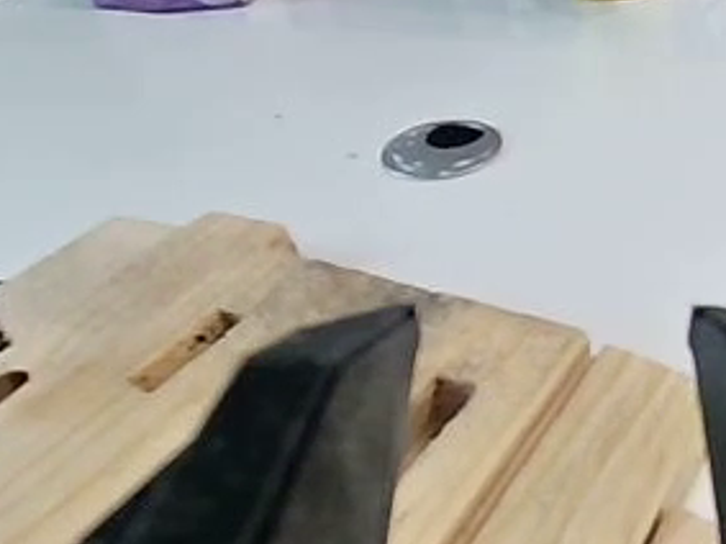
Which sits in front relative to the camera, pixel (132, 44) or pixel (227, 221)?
Pixel (227, 221), I think.
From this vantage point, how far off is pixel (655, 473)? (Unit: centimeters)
Approximately 17.1 cm.
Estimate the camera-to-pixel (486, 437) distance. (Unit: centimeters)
That's 18.9 cm.
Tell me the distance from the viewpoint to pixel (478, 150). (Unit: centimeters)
Pixel (478, 150) sits about 36.6 cm away.
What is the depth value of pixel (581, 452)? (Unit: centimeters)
It's 18.1 cm away.
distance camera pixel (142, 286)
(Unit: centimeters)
Roughly 28.5 cm from the viewpoint.
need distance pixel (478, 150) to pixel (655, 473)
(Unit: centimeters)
approx 22.2 cm
